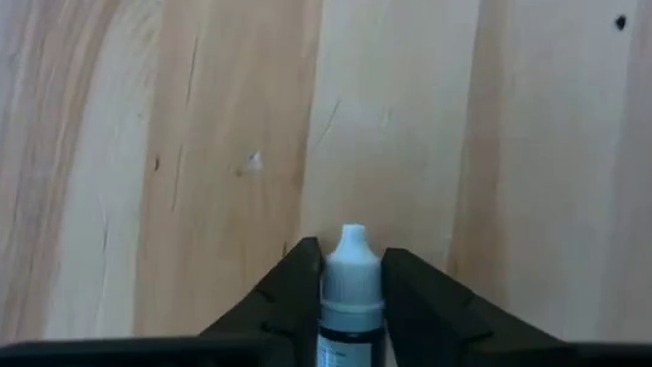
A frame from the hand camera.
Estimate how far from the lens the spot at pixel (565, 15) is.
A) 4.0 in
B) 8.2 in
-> A
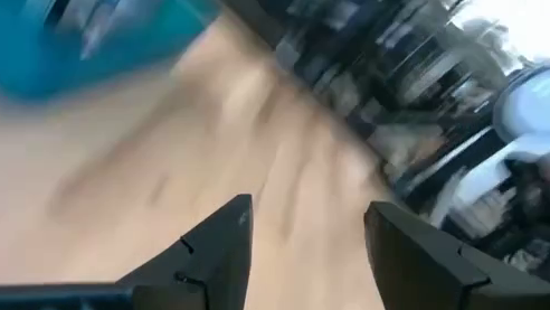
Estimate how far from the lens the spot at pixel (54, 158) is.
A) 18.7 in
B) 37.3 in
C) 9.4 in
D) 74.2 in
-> C
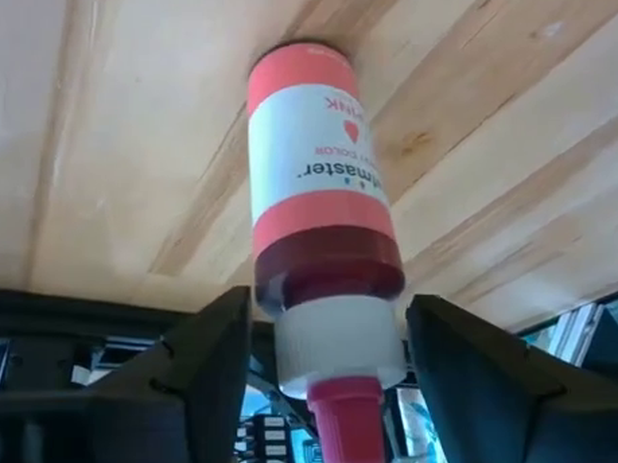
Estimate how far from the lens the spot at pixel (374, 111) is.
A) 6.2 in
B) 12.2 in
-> A
